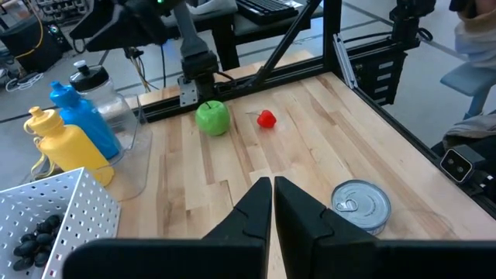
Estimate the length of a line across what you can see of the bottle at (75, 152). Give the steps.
True size ≈ 18.8 cm
Endpoints: (31, 117), (110, 180)
Apparent size = √((110 - 31)² + (180 - 117)²) = 101 px
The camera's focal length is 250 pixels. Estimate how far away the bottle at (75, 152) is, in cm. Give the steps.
Depth = focal length × true size / apparent size = 250 × 18.8 / 101 = 46.5 cm
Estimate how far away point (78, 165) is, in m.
0.48
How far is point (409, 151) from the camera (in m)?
0.47
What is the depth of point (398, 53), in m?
0.73
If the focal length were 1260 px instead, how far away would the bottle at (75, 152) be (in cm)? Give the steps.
Depth = focal length × true size / apparent size = 1260 × 18.8 / 101 = 234.5 cm
